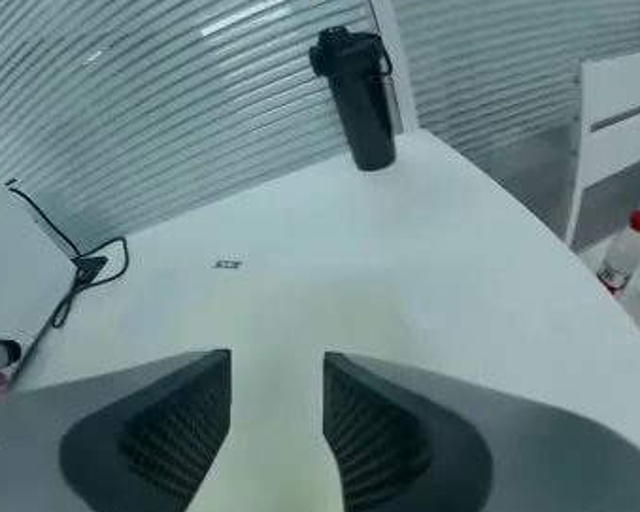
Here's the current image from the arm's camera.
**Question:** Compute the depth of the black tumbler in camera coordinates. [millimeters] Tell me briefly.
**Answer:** Depth: 353 mm.

